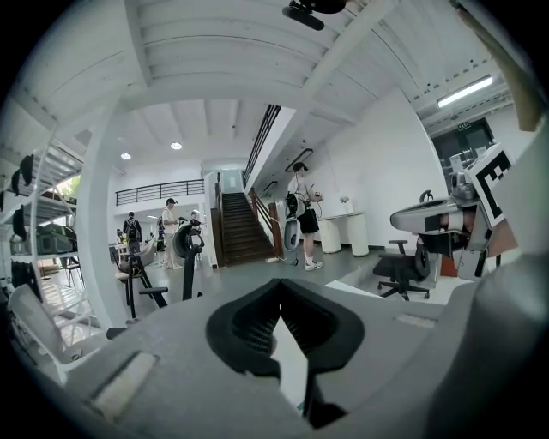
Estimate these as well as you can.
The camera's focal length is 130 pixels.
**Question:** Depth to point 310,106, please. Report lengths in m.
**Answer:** 1.519 meters or so.

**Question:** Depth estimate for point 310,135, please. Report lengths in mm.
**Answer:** Somewhere near 2540 millimeters.

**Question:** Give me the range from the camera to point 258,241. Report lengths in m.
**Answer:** Around 3.414 meters.

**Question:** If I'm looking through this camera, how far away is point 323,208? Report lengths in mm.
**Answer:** 3129 millimeters from the camera.

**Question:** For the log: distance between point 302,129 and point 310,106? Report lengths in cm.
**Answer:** Around 84.1 centimeters, point to point.

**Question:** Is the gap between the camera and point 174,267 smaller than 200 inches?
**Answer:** yes

